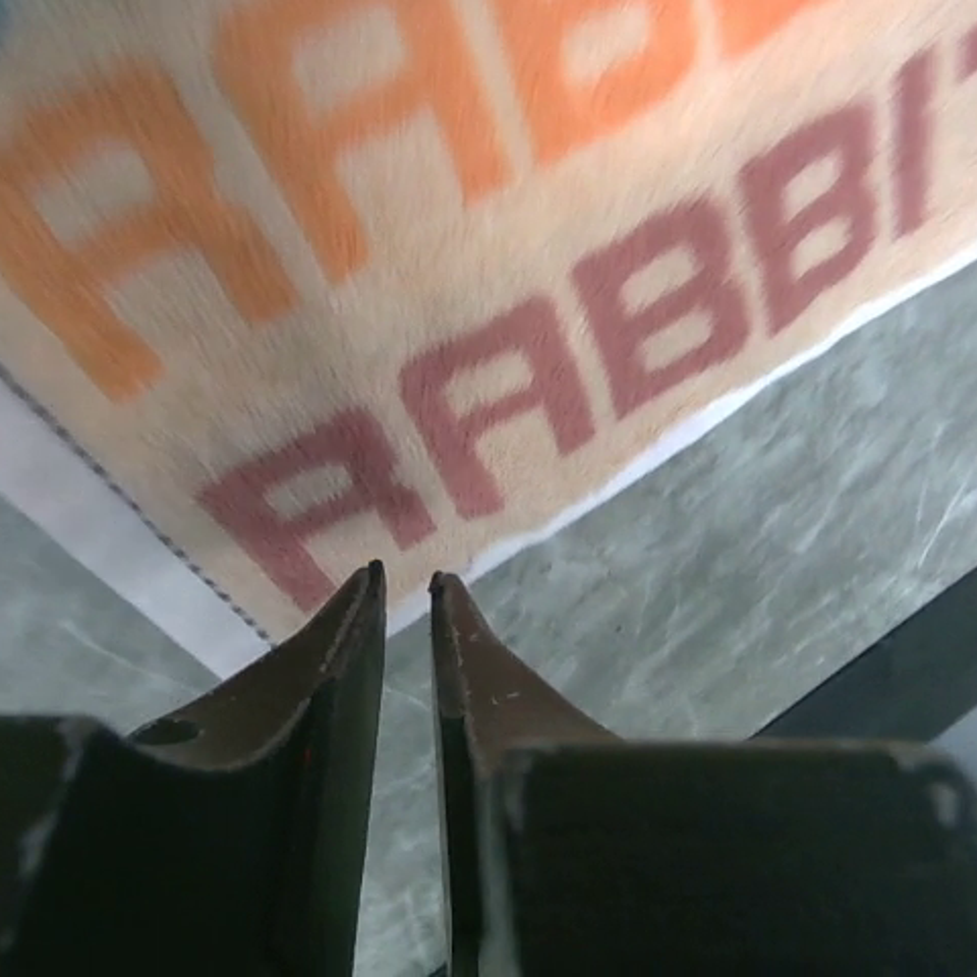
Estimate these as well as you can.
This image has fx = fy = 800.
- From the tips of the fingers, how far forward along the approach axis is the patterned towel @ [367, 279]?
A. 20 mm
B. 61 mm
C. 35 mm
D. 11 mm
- C.
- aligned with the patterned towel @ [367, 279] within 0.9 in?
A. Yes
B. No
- B.
